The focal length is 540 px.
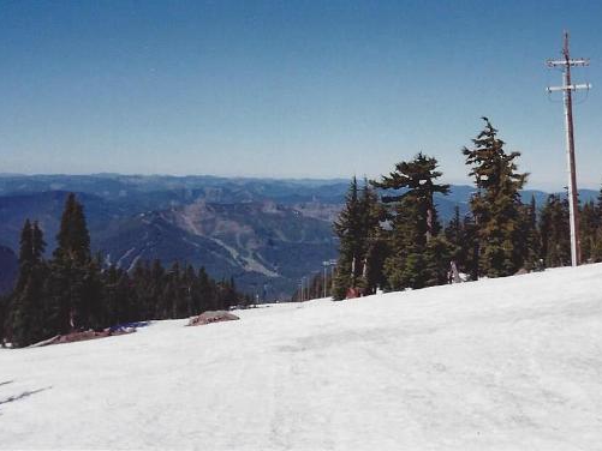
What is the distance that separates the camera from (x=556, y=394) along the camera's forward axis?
1340 cm

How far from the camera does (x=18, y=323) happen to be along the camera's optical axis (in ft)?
217

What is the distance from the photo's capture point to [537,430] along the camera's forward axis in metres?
11.3

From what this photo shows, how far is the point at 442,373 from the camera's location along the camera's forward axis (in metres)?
16.2

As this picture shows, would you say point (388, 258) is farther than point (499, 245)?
Yes

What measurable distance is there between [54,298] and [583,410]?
61141 mm

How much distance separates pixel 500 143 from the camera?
4337cm

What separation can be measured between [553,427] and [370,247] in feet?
150

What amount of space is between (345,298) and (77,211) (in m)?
35.7

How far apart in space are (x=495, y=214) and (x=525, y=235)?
3515 mm

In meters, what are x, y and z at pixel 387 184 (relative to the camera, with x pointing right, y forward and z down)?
(7.69, 47.61, -3.68)

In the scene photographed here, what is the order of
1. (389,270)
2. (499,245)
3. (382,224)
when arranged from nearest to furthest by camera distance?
(499,245), (389,270), (382,224)

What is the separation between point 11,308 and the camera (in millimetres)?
79294

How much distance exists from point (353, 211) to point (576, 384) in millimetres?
44028

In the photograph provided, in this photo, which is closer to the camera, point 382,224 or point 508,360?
point 508,360

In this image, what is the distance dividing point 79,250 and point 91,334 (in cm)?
2374

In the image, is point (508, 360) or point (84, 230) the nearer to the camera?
point (508, 360)

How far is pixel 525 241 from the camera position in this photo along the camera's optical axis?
1729 inches

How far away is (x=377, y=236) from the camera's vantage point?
57167 millimetres

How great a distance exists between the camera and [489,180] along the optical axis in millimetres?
43650

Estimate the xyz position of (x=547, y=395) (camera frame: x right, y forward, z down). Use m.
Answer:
(6.15, 13.38, 4.25)

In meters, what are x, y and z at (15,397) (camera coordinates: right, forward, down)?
(-10.22, 19.21, 6.17)

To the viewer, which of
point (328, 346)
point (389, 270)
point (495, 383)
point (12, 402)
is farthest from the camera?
point (389, 270)
